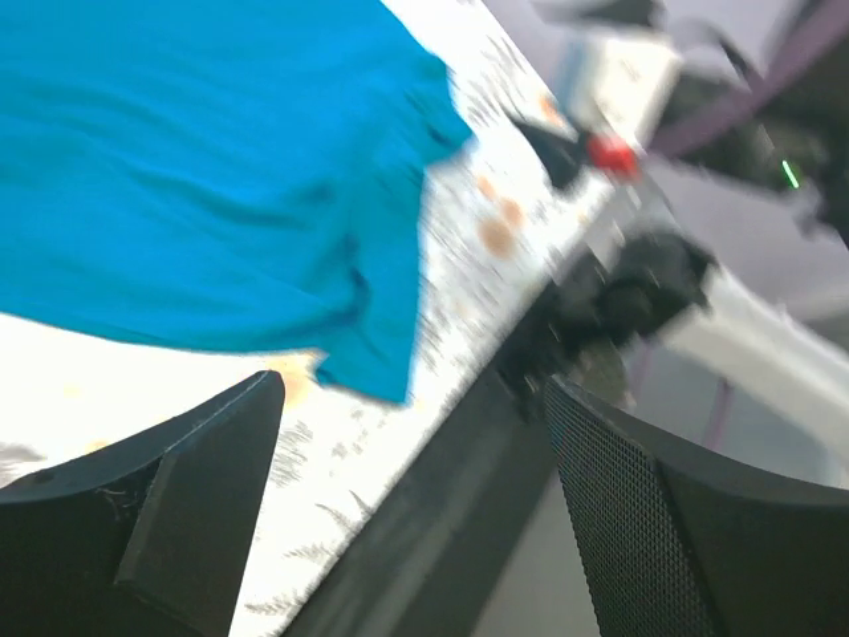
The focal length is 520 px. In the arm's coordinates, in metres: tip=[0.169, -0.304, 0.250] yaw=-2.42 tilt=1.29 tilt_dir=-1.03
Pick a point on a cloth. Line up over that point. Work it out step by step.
Cloth: pixel (214, 159)
Going straight down, the gripper lands at: (225, 457)
Gap right in the image: about -0.038 m
Gap up in the image: about 0.212 m
Image right, in the arm's axes = (cos(yaw), sin(yaw)) = (cos(-2.42), sin(-2.42)) = (-0.751, -0.661)
Image up, in the arm's axes = (-sin(yaw), cos(yaw)) = (0.661, -0.751)
Move = gap right * image right + gap up * image up = -0.038 * (-0.751, -0.661) + 0.212 * (0.661, -0.751) = (0.169, -0.134) m
Goal = tip + move = (0.169, -0.304) + (0.169, -0.134) = (0.338, -0.438) m
Length of the move = sqrt(0.169^2 + (-0.134)^2) = 0.216 m
Lined up to begin with (within 0.02 m)? 0.216 >= 0.02, so no
